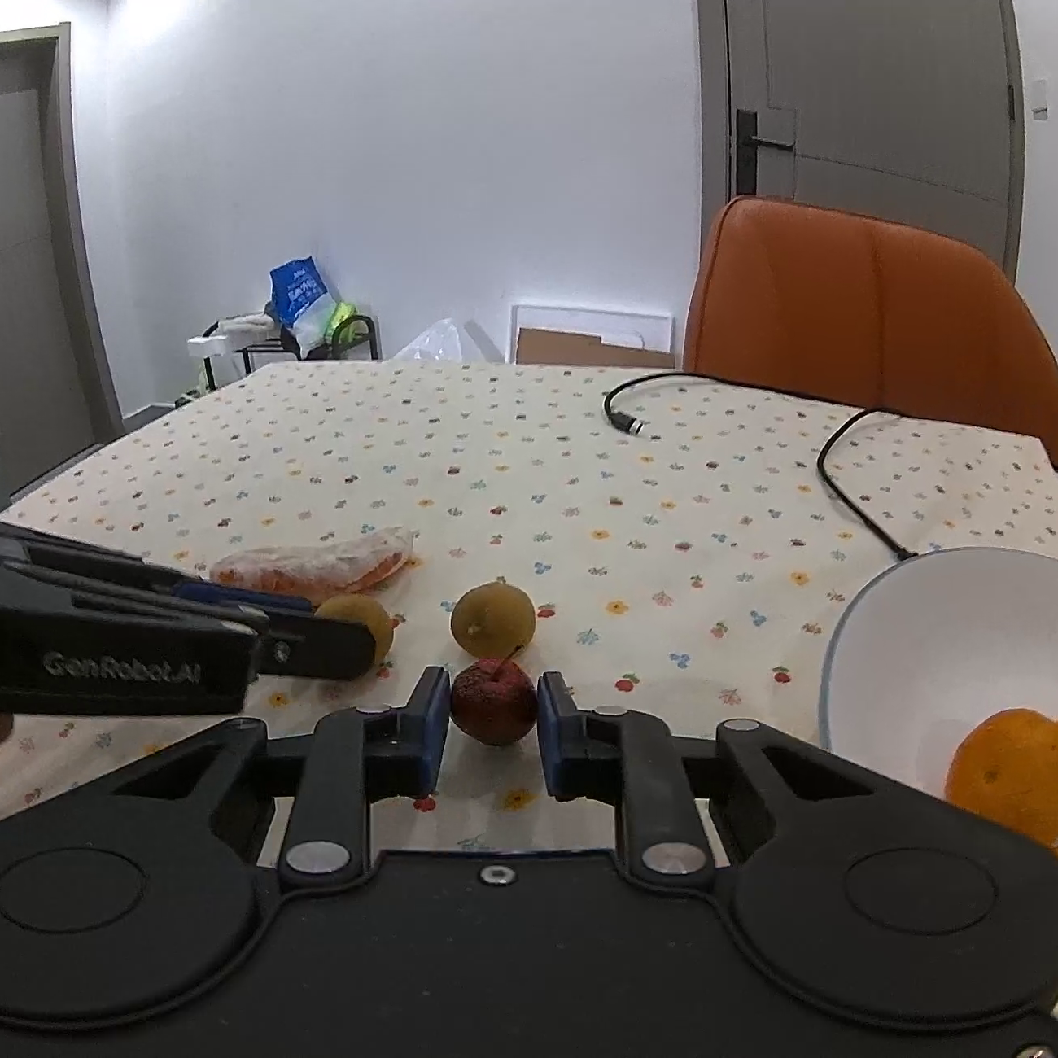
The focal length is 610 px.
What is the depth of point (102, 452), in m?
0.392
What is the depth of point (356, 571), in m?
0.230
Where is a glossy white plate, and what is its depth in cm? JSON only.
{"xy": [948, 640], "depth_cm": 16.6}
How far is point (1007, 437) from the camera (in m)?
0.351
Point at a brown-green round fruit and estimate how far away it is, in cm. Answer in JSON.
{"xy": [491, 622], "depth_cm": 19.6}
